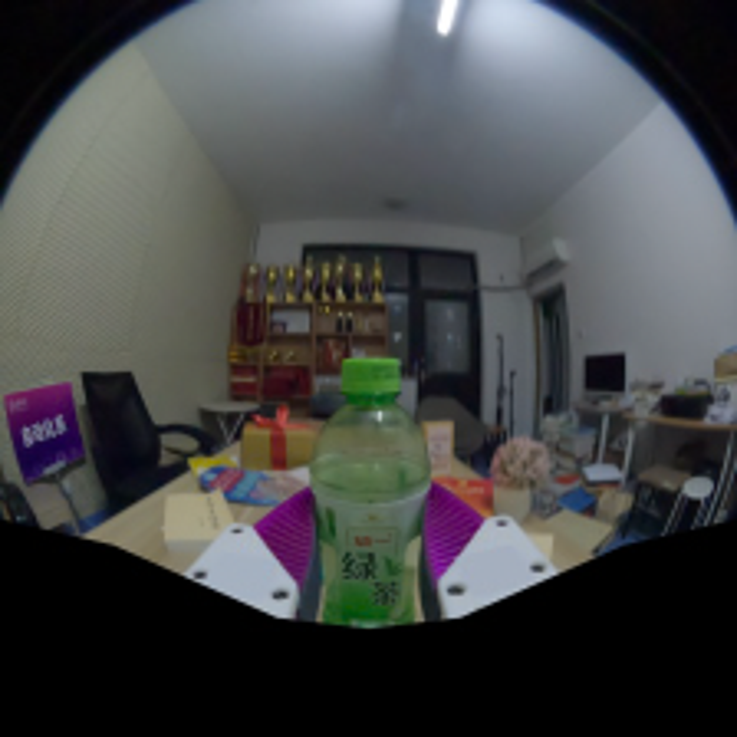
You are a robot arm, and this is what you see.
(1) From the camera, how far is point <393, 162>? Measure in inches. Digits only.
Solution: 86.0
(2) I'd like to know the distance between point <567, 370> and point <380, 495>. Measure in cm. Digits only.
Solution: 355.7
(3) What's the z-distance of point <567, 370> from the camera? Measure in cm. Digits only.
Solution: 279.7
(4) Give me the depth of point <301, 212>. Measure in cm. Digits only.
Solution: 306.0
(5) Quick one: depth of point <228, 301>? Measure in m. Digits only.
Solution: 2.770
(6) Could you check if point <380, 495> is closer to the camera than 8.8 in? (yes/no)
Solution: Yes.
